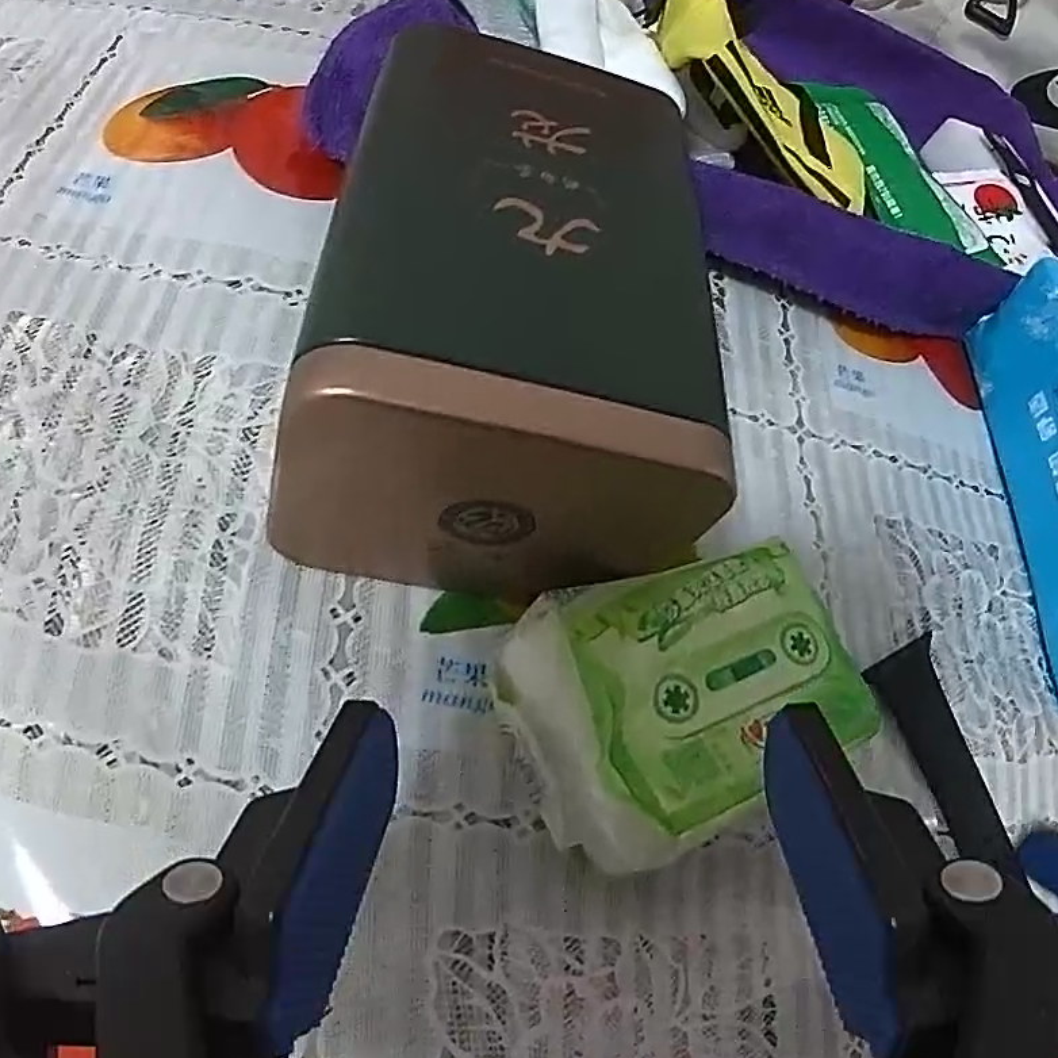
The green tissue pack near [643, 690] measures 5 centimeters across.
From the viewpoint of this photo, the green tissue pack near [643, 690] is 15 centimeters away.
